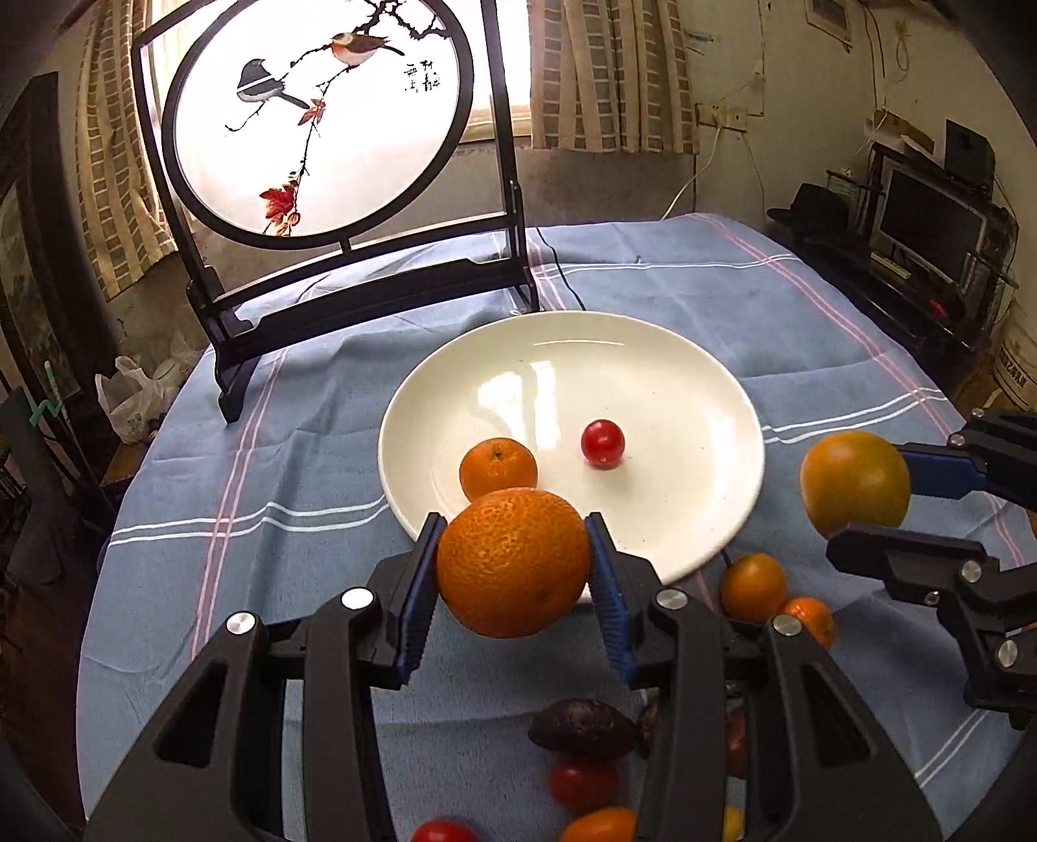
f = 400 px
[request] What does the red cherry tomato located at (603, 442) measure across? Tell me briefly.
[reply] Looks like 2.8 centimeters.
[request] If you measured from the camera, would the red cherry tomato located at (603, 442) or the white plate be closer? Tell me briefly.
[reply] Should be the red cherry tomato.
